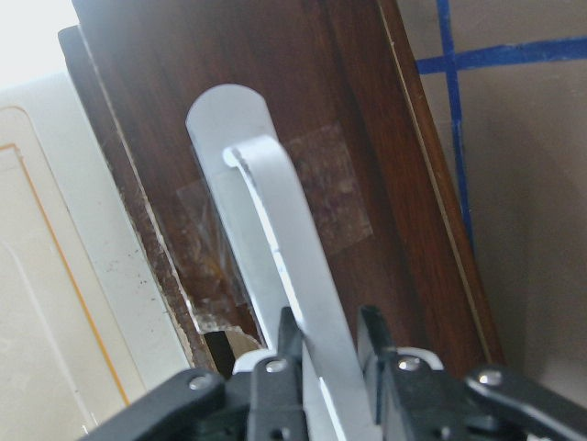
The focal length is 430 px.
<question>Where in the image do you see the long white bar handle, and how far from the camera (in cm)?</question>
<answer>(276, 230), 13.5 centimeters</answer>
